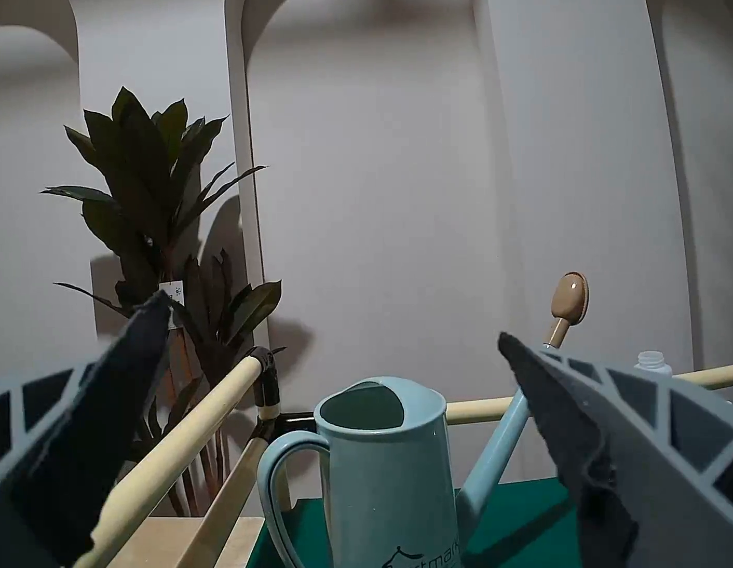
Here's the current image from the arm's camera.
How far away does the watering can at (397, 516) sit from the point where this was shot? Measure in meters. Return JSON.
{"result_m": 0.40}

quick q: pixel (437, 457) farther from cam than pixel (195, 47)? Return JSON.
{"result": false}

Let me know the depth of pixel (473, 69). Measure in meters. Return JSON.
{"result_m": 1.60}

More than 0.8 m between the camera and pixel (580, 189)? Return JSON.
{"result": true}

